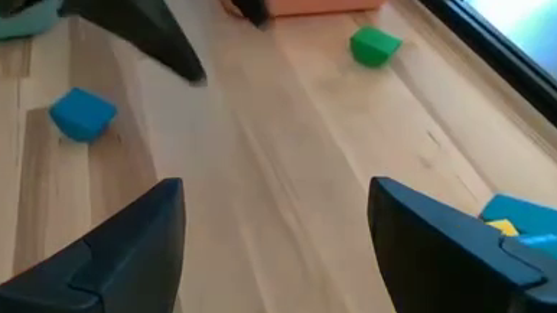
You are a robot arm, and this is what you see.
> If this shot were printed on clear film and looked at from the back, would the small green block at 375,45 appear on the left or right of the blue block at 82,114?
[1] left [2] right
[1] left
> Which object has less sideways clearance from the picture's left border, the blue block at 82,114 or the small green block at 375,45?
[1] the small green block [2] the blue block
[2] the blue block
